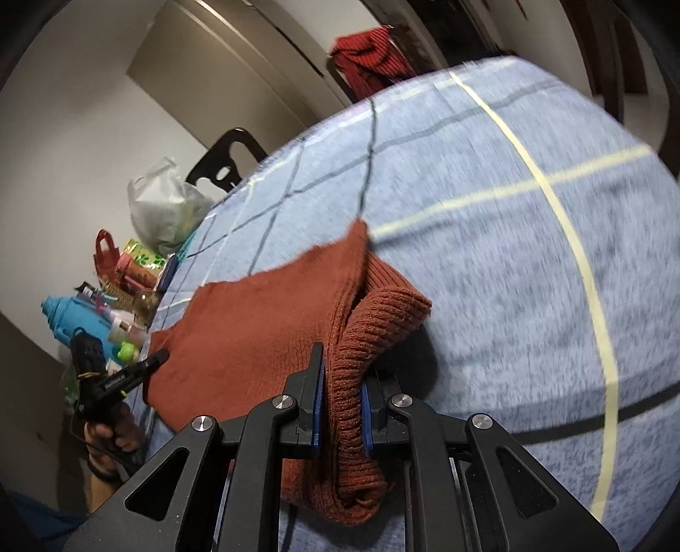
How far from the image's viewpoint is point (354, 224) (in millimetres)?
211

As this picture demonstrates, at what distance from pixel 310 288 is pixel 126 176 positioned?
122.7 cm

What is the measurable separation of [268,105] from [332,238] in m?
1.081

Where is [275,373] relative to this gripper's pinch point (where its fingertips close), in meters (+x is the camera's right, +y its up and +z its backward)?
(-0.044, -0.024, -0.040)

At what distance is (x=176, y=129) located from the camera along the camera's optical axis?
1.020m

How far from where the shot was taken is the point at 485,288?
12.8cm

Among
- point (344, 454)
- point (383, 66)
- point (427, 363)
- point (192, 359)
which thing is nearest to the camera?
point (344, 454)

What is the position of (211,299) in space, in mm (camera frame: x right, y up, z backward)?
(-169, -18, -323)

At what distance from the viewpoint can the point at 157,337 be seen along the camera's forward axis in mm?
330

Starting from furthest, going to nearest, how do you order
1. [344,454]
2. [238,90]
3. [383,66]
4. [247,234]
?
1. [238,90]
2. [383,66]
3. [247,234]
4. [344,454]

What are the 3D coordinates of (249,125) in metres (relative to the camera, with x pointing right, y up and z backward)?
(-0.428, 0.772, -1.043)

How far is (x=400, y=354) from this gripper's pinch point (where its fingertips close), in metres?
0.035

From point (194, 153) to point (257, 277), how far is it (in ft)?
4.236

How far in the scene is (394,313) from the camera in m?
0.102

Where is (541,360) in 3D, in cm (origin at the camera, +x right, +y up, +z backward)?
(9.3, -3.4, -8.9)

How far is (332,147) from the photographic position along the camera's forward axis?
38.9 cm

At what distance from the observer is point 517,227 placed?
0.130m

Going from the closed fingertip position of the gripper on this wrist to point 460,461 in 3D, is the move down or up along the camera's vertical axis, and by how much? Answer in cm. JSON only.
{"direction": "down", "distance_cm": 1.8}

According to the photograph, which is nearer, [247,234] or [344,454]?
[344,454]

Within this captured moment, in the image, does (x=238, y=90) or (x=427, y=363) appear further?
(x=238, y=90)

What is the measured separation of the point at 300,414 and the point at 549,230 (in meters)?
0.161

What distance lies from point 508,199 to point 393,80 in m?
1.042

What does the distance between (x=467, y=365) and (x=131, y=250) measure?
3.721 ft

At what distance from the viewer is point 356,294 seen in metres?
0.156

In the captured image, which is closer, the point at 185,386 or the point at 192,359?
the point at 185,386

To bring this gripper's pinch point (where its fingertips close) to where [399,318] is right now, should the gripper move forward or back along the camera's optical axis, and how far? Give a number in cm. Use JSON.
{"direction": "back", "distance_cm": 2.7}

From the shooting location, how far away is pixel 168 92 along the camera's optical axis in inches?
34.04
